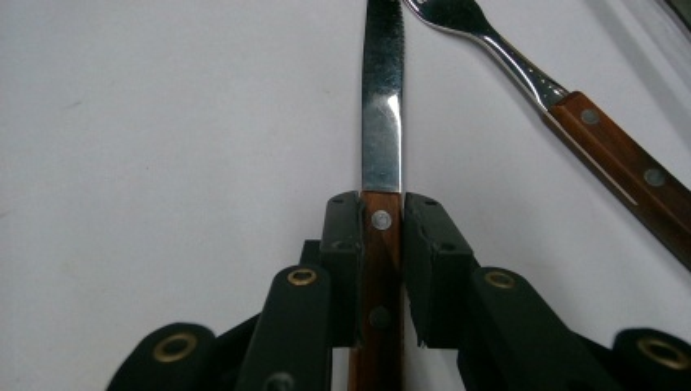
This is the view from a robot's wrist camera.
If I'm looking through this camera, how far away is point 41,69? 125 millimetres
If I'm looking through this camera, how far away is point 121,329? 99 millimetres
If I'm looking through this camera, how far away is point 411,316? 82 millimetres
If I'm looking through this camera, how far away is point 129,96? 123 millimetres
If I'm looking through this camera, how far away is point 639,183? 108 millimetres
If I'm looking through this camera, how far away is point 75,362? 96 millimetres
